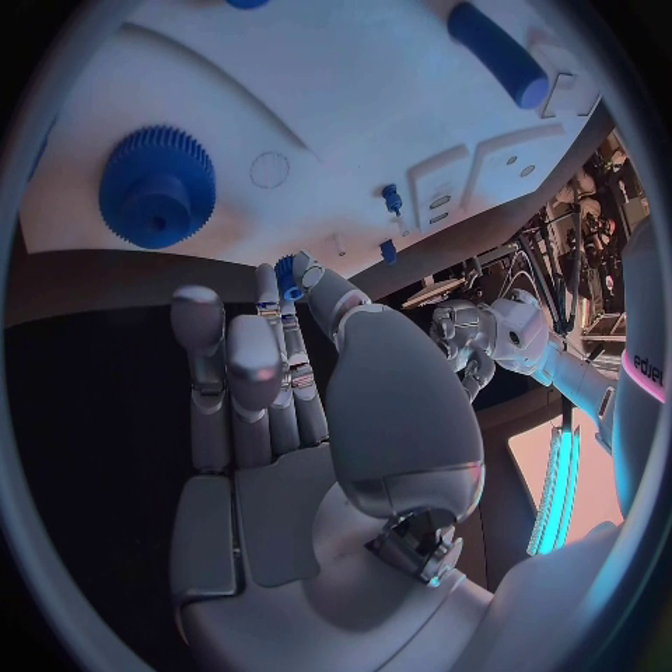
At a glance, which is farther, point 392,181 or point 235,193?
point 392,181

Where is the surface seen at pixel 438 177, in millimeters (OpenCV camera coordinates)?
(90, -107, 122)

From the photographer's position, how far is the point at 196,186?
0.07 meters

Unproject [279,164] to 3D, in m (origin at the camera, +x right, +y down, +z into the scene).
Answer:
(-0.029, -0.078, 0.088)

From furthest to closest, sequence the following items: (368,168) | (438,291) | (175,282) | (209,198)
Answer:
(438,291)
(175,282)
(368,168)
(209,198)

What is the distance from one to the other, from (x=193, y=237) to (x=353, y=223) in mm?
144

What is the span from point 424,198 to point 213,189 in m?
0.17

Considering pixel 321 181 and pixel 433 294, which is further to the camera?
pixel 433 294

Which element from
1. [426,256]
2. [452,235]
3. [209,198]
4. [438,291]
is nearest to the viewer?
[209,198]

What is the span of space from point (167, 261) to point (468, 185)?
0.987 feet

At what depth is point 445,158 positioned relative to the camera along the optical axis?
0.11m

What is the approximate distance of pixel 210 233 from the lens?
11.6 centimetres

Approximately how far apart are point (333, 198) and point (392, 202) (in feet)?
0.16

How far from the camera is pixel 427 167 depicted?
11.5 centimetres

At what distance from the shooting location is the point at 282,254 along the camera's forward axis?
7.41 inches

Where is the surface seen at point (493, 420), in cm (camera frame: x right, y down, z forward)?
(220.4, 92.4, 189.9)

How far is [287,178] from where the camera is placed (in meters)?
0.10

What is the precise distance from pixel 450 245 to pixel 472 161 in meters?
0.27

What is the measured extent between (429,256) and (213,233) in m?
0.42

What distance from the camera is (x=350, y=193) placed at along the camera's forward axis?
5.26 inches

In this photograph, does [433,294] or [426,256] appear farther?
[433,294]

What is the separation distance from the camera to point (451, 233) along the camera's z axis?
28.0cm

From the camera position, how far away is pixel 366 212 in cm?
16.4
